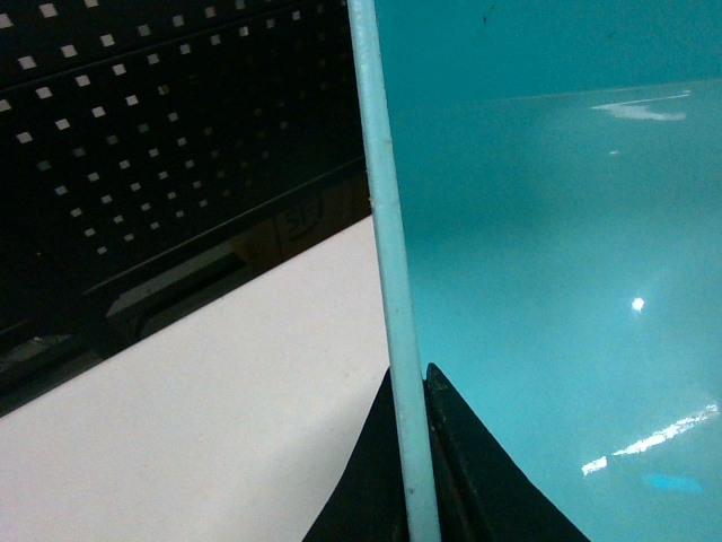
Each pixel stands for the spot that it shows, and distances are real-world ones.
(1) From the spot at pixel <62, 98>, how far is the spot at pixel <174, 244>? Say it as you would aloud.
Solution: twenty-four centimetres
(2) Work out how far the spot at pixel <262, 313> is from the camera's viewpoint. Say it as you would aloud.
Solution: forty-one centimetres
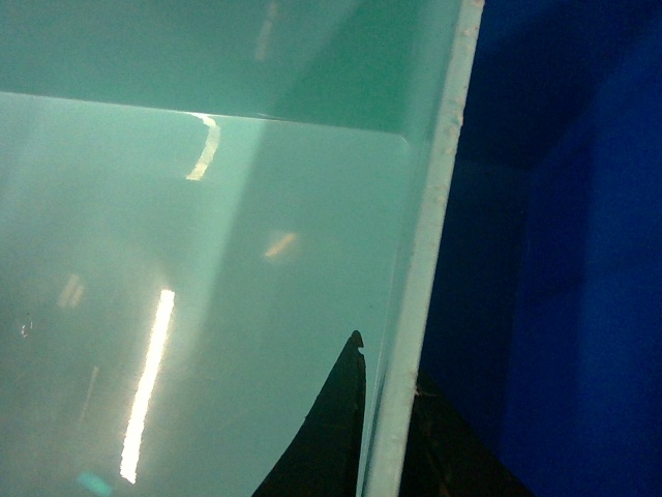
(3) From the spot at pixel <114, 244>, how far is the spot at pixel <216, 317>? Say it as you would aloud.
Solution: six centimetres
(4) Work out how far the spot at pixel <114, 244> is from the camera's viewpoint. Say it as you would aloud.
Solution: eighteen centimetres
